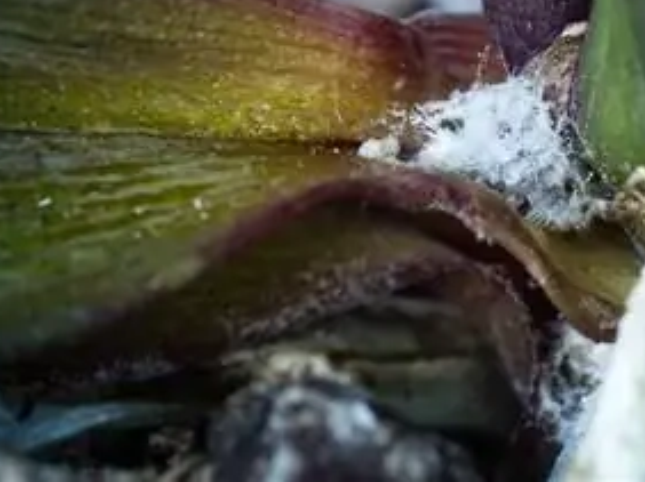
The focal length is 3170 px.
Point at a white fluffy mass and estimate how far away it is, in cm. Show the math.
Pixel: (502, 149)
Opposite edges: (415, 110), (598, 206)
Size in pixels = √((598 - 415)² + (206 - 110)²) = 207 px
True size ≈ 1.2 cm
Distance = focal length × true size / size in pixels = 3170 × 1.2 / 207 = 18.4 cm
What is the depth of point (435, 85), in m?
0.195
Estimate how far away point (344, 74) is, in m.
0.193
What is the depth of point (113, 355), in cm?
17.8
